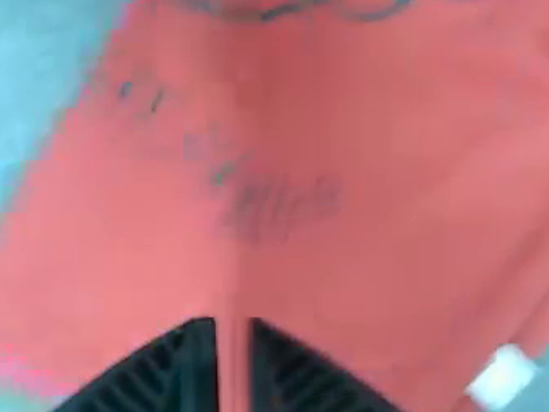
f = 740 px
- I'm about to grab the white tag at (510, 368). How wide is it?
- 1.1 cm
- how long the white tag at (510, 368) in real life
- 1.8 cm
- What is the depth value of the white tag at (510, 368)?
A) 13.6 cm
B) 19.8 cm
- B
